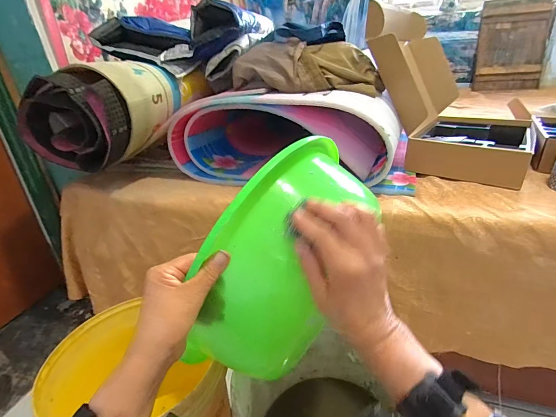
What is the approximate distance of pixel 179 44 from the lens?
89.2cm

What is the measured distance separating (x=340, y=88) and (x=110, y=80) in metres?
0.526

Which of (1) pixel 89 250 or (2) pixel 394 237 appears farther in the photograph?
(1) pixel 89 250

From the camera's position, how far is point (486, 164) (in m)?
0.728

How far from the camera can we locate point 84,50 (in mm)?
1049

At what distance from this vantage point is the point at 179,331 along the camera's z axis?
298 millimetres

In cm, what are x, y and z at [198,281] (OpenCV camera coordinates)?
(-7.9, 7.3, 32.1)

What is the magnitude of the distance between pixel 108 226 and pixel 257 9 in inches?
75.53

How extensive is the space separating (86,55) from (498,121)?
1.307 meters

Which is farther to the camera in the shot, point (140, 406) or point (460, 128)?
point (460, 128)

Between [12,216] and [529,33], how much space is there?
2724 millimetres

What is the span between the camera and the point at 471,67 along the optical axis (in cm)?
198.0

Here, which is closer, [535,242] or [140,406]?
[140,406]

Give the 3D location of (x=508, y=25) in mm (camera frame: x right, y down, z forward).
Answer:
(1325, -1051, 1842)

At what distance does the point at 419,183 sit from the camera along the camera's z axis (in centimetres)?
75.8

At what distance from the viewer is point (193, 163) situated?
2.998ft

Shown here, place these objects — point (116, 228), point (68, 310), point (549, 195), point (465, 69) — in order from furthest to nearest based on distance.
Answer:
point (465, 69) > point (68, 310) > point (116, 228) > point (549, 195)

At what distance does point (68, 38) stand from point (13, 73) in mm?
220

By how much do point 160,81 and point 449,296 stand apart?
0.855 m

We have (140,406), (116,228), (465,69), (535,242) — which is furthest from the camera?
(465,69)

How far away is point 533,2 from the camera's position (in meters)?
1.803

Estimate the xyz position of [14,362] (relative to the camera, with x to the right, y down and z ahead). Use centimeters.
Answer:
(-82.6, 48.4, 102.1)

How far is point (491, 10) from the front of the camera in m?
1.847
